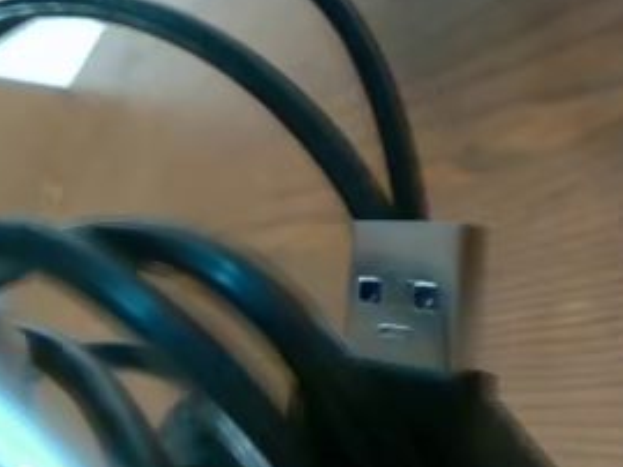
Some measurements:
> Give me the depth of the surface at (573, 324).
I'd say 236 mm.
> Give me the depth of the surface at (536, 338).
I'd say 249 mm.
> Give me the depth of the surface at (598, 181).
I'd say 230 mm.
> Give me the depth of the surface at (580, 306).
I'd say 234 mm.
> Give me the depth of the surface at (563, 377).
I'd say 238 mm.
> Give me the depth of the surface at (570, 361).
I'd say 236 mm.
